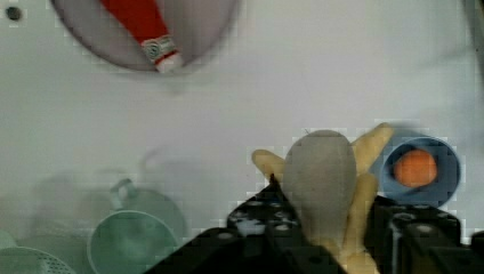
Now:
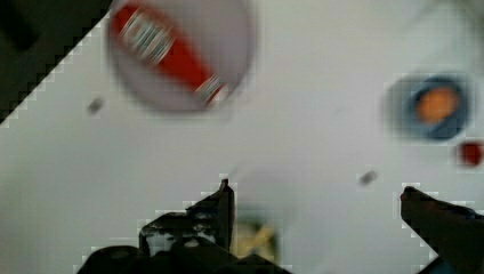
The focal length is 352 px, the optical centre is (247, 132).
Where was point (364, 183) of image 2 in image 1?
hidden
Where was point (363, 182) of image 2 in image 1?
hidden
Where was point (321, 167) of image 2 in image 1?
hidden
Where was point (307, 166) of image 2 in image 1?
hidden
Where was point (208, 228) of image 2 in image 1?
on the gripper
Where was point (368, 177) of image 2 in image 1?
hidden
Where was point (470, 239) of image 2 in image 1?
on the gripper
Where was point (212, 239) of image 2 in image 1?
on the gripper
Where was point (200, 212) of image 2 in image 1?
on the gripper
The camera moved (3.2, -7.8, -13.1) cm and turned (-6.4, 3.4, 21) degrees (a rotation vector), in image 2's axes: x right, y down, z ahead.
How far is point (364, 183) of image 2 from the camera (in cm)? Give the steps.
Same point in image 1: hidden, so can't triangulate
Depth by eye ~ 56.3 cm
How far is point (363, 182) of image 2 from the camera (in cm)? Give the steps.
Same point in image 1: hidden, so can't triangulate
Depth by eye ~ 56.3 cm
